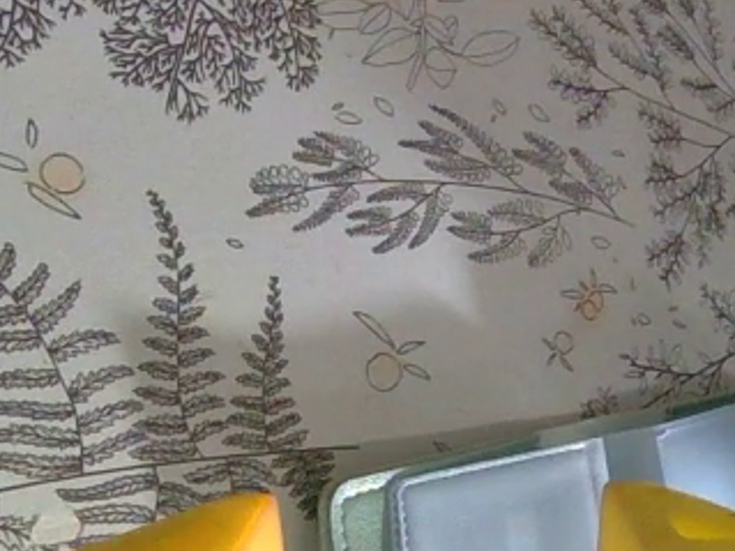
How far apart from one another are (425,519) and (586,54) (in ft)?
0.439

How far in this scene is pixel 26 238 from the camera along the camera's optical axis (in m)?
0.153

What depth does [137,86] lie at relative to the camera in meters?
0.168

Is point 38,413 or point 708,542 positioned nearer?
point 708,542

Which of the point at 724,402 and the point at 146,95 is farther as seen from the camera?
the point at 724,402

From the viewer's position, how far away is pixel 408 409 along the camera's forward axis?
18.9 centimetres

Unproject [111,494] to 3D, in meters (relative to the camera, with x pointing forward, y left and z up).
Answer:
(0.154, 0.042, -0.036)

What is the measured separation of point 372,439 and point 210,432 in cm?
3.4

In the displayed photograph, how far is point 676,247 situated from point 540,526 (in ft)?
0.313

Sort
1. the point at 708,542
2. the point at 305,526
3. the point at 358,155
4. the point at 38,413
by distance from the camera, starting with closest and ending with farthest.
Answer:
1. the point at 708,542
2. the point at 38,413
3. the point at 305,526
4. the point at 358,155

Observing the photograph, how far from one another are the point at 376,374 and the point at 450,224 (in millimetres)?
40

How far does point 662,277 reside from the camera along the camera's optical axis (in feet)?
0.787

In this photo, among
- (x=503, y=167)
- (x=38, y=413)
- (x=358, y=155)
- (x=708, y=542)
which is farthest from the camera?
(x=503, y=167)

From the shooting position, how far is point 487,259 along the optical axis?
20.7cm

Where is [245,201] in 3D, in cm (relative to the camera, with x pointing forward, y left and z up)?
(17.6, 2.4, 1.5)

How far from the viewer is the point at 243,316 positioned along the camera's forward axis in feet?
0.565

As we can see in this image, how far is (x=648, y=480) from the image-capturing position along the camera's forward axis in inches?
8.11

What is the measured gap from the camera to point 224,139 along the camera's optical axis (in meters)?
0.176

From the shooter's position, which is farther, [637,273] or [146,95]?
[637,273]

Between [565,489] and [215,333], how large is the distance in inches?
3.26

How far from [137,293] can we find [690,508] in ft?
0.350

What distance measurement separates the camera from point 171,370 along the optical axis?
0.536 feet

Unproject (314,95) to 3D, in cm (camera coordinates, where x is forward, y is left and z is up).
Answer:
(18.9, 1.1, 3.8)
